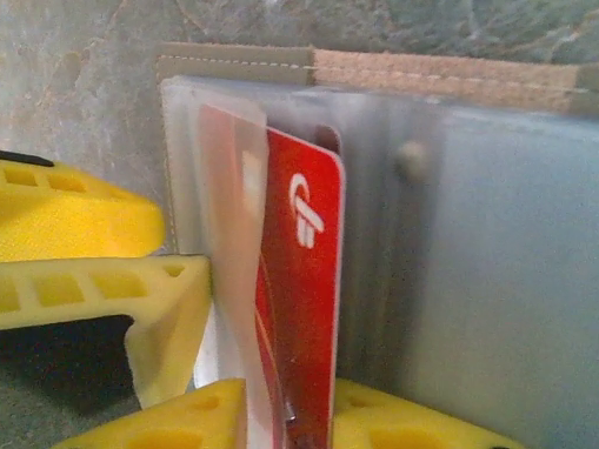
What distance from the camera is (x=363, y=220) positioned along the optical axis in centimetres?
8.1

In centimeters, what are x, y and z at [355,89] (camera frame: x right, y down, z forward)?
(1.0, -2.4, 8.1)

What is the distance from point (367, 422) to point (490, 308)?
0.03 metres

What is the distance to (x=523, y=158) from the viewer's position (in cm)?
5.9

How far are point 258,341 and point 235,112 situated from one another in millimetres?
48

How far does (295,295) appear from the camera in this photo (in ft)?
0.27

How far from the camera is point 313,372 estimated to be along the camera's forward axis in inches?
3.17

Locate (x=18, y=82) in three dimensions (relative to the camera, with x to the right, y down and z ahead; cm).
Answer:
(-17.0, -8.6, 27.1)

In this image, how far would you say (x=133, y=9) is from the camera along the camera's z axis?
0.14 meters

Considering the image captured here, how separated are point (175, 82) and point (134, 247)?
5.2 cm

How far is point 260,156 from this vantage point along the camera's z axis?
0.08 meters

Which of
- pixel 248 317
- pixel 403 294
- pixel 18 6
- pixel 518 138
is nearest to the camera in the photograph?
pixel 518 138

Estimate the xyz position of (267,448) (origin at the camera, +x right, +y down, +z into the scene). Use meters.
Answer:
(-0.007, 0.053, 0.107)

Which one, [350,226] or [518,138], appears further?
[350,226]

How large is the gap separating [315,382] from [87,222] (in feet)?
0.28

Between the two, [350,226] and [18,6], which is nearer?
[350,226]

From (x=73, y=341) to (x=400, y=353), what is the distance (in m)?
0.06

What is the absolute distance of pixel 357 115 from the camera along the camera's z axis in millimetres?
76

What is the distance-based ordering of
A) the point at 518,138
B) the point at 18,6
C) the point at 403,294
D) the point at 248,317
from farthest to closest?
the point at 18,6 > the point at 248,317 > the point at 403,294 > the point at 518,138

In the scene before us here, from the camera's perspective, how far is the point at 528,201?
0.196 ft

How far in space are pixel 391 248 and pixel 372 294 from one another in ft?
0.03

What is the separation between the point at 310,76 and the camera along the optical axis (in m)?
0.09

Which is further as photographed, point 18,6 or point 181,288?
point 18,6
